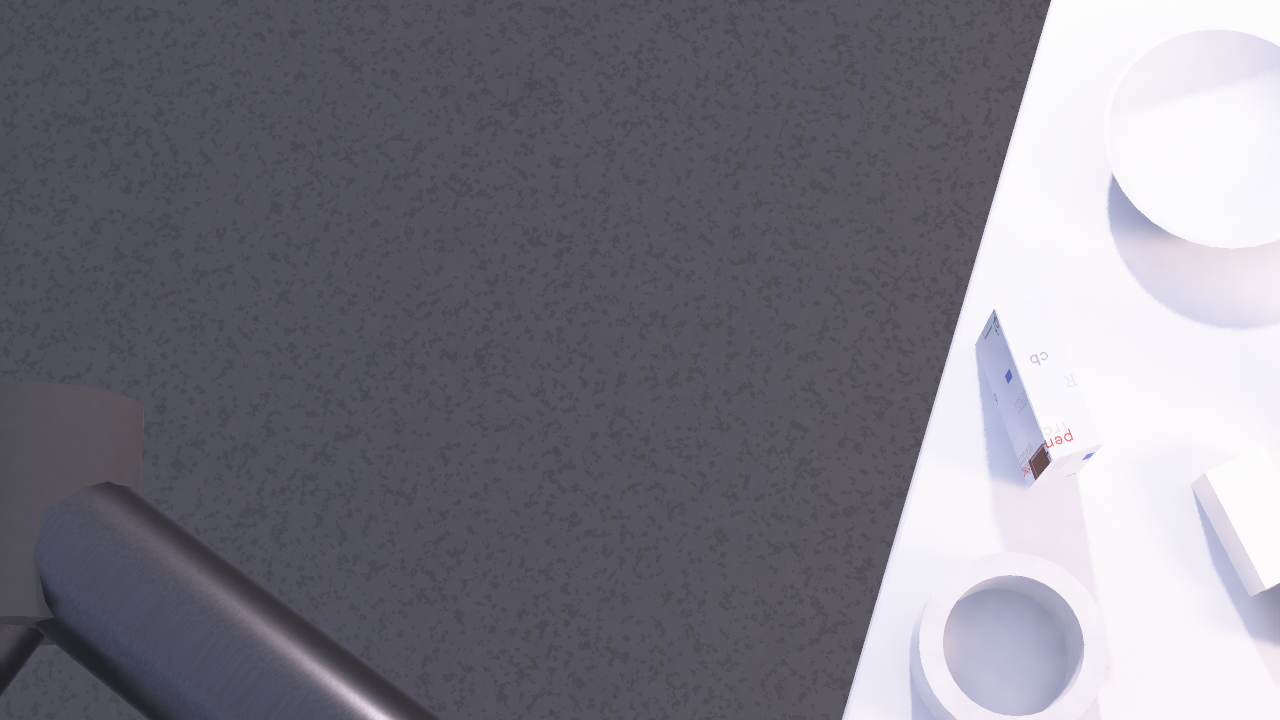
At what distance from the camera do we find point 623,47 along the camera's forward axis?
7.382ft

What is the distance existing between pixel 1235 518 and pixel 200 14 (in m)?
1.51

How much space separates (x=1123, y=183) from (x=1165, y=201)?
0.128 ft

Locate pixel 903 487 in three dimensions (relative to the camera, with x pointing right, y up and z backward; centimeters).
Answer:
(27.9, -13.5, -210.9)

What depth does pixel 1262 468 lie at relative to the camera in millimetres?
1112

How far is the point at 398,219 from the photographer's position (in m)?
2.20

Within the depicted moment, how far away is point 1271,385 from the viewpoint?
1.16m

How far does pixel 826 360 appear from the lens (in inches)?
84.56

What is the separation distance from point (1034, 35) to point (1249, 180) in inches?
42.93

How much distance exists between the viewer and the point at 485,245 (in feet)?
7.19

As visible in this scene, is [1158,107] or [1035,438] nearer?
[1035,438]

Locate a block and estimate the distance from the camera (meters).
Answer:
[1246,516], 1.105 meters

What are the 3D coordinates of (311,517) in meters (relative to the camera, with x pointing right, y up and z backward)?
(-0.349, -0.167, -2.114)

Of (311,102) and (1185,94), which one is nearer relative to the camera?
(1185,94)

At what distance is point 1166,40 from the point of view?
1.18 metres

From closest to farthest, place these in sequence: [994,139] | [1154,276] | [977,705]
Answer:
[977,705] < [1154,276] < [994,139]

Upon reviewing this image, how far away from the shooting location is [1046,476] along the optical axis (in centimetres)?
112.0

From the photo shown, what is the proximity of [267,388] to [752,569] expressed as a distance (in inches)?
21.95
